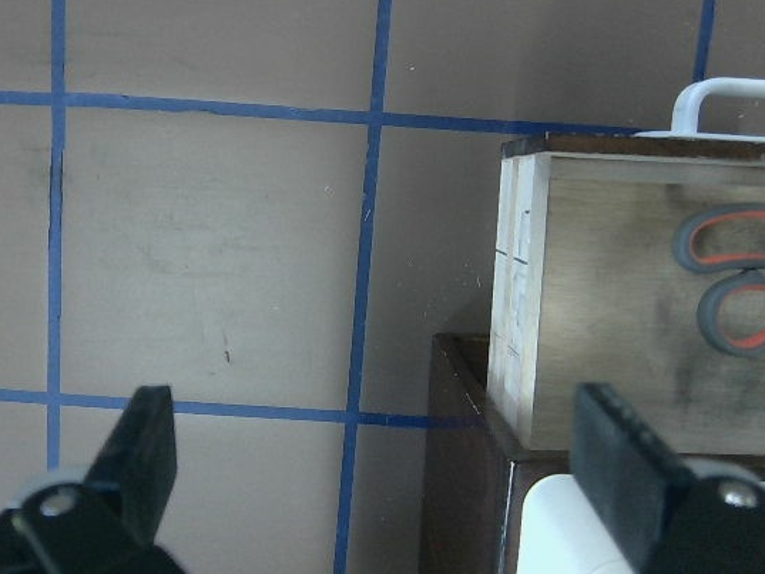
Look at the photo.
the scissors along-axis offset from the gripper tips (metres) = 0.237
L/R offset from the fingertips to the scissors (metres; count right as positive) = +0.203
